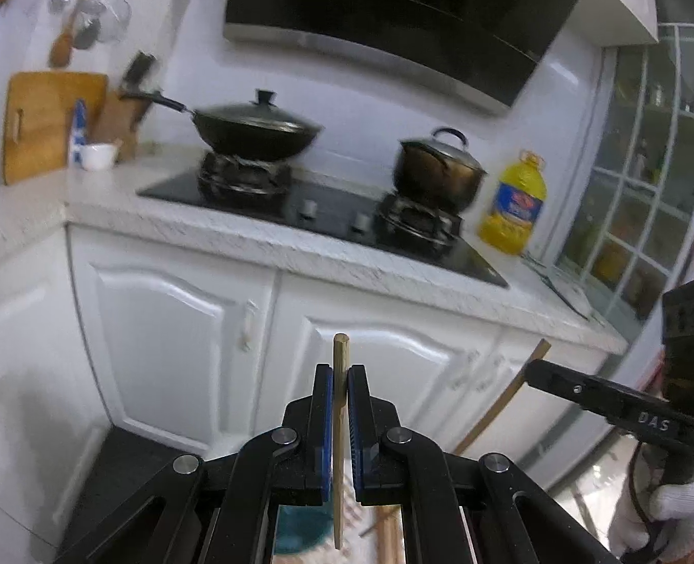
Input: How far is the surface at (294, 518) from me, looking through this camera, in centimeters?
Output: ~25.7 cm
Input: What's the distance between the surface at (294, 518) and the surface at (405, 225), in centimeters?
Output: ~64.6 cm
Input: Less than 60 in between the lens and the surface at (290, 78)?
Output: Yes
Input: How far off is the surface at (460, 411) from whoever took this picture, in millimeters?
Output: ~682 mm
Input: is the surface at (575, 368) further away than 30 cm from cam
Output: Yes
